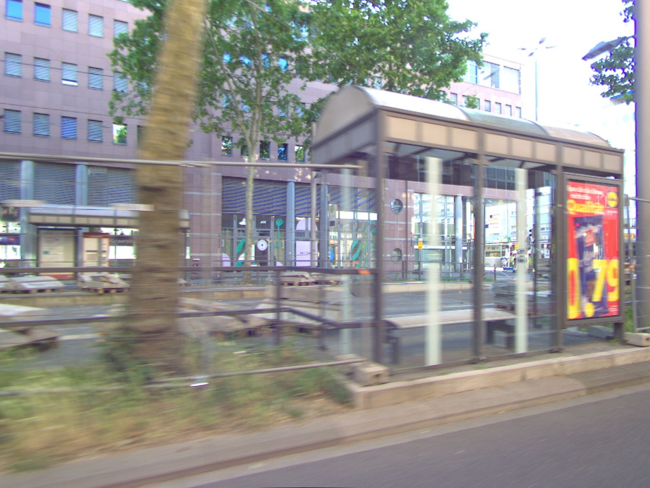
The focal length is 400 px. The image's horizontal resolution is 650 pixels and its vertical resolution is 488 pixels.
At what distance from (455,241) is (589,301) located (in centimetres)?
3305

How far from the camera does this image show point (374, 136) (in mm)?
3847

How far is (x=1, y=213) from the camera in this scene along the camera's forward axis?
22355 mm

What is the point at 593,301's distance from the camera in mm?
5397

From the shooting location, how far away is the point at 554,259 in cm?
508

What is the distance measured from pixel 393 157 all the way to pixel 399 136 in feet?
6.10

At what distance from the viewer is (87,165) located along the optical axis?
2430 cm

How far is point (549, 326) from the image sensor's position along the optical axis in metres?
5.00

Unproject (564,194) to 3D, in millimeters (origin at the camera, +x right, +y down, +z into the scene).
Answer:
(2997, -589, 5152)

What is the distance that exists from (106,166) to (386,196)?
69.5 ft

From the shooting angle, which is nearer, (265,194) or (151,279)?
(151,279)

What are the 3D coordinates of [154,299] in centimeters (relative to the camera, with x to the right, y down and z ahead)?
(-144, 45, 332)

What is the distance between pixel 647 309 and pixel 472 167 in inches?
177

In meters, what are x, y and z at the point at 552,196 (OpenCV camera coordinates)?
(2.83, -0.57, 5.11)

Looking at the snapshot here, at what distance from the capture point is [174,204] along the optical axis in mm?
3368

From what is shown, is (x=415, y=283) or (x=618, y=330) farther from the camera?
(x=415, y=283)

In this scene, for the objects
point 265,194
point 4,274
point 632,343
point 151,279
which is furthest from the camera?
point 265,194

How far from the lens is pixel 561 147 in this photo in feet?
16.9

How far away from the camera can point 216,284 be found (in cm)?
1374

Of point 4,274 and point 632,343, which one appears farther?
point 4,274

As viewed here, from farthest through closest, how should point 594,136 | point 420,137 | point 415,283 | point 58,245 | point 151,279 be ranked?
point 415,283, point 58,245, point 594,136, point 420,137, point 151,279

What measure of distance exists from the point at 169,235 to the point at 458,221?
3668 centimetres

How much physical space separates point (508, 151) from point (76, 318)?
28.2 ft
